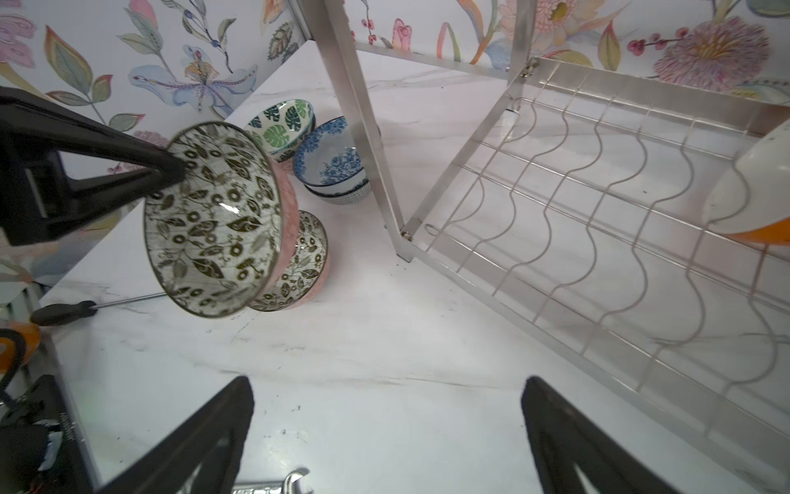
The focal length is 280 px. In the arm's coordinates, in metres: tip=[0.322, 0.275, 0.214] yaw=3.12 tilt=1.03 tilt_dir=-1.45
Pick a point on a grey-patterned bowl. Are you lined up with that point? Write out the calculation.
Grey-patterned bowl: pixel (303, 278)
Going straight down, the gripper lands at: (435, 409)
Offset right in the picture ≈ -0.129 m
Offset up in the picture ≈ 0.114 m
Picture right, in the arm's axes = (cos(yaw), sin(yaw)) = (cos(3.12), sin(3.12)) = (-1.000, 0.022)
Picture up, in the arm's axes = (-sin(yaw), cos(yaw)) = (-0.022, -1.000)
Move = offset right × picture right + offset up × picture up = -0.129 × (-1.000, 0.022) + 0.114 × (-0.022, -1.000) = (0.126, -0.117) m
Goal = tip + move = (0.322, 0.275) + (0.126, -0.117) = (0.448, 0.158) m
Length of the move = √(0.126² + (-0.117)²) = 0.172 m
Lined up (within 0.02 m)? 0.172 ≥ 0.02, so no
